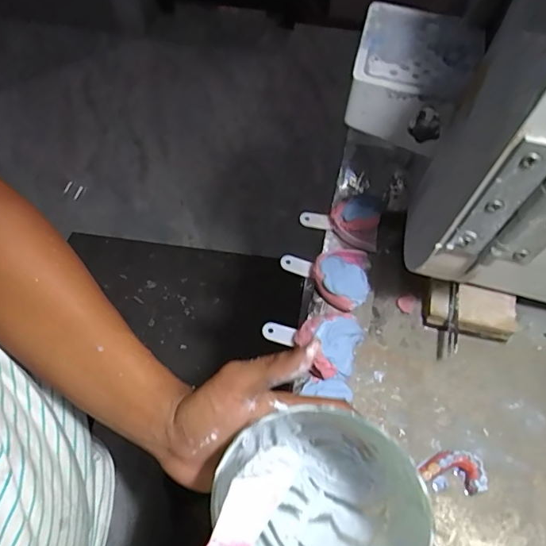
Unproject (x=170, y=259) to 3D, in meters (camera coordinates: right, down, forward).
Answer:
(-0.352, -0.046, 1.543)

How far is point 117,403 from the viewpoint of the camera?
32.0 cm

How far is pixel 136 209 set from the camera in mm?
1654

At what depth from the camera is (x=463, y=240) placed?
13.83 inches

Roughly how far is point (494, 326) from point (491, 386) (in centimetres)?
6.1

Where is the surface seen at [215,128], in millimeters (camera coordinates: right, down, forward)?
(-249, -616, 1975)

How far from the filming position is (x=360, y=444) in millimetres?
334

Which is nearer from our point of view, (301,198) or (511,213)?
(511,213)

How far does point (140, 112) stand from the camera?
6.176ft

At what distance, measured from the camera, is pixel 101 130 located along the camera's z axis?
185.1cm

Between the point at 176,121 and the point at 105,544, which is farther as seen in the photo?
the point at 176,121

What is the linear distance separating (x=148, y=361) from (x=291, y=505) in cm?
15.6

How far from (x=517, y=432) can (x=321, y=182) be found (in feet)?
4.890

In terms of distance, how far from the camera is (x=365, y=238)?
1.767ft

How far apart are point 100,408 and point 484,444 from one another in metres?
0.349

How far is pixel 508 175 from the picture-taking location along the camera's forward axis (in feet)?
0.972

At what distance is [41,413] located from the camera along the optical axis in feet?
1.024

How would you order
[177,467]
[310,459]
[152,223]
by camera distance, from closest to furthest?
[177,467] → [310,459] → [152,223]

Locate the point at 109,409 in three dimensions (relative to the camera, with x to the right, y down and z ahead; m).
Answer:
(-0.119, 0.099, 0.322)

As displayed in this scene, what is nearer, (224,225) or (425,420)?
(425,420)

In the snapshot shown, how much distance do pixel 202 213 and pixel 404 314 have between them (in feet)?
4.112

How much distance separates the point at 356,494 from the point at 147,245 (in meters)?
1.357

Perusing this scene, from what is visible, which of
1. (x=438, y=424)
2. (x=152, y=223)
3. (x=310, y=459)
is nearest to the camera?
(x=310, y=459)
